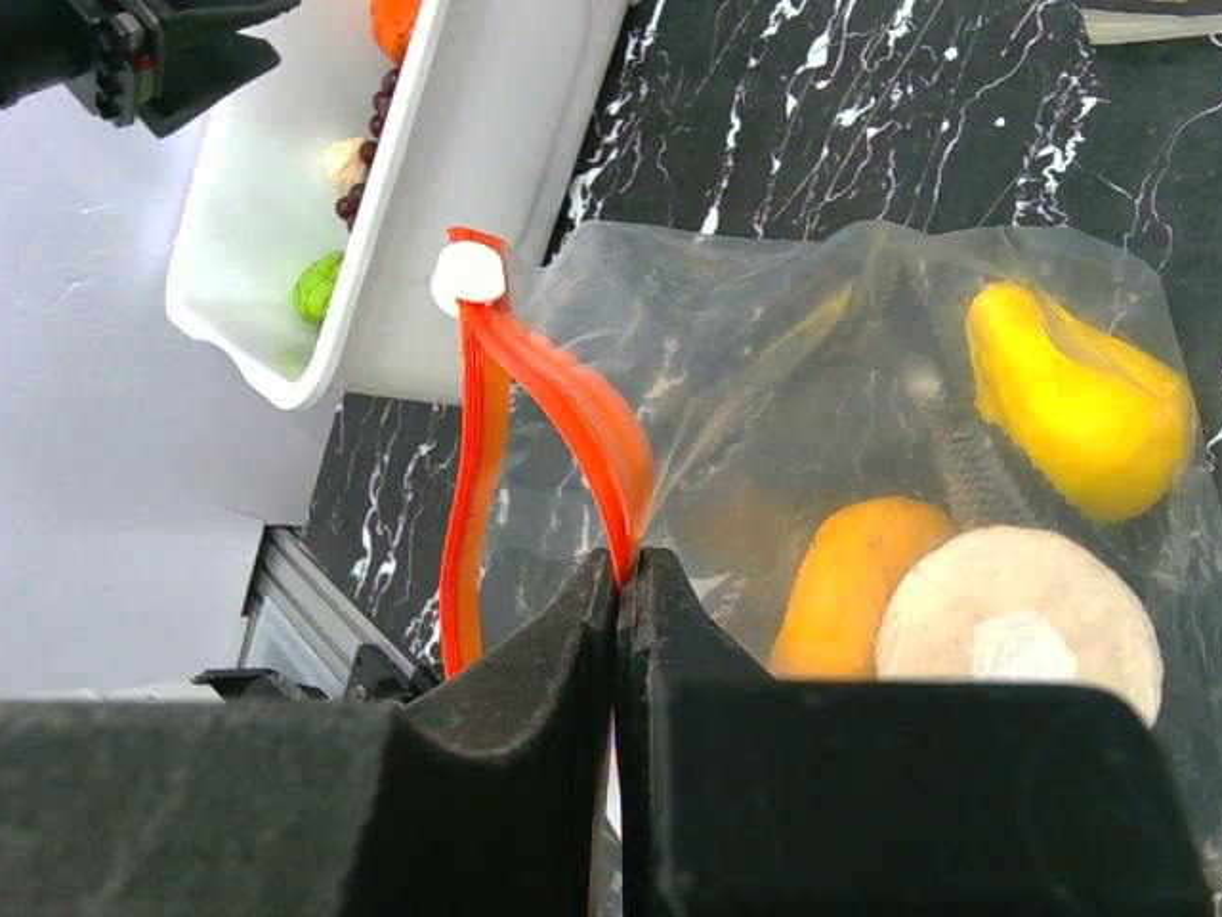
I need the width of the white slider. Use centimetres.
1.7 centimeters
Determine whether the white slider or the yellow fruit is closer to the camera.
the white slider
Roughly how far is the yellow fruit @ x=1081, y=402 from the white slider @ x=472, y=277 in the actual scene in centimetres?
19.2 centimeters
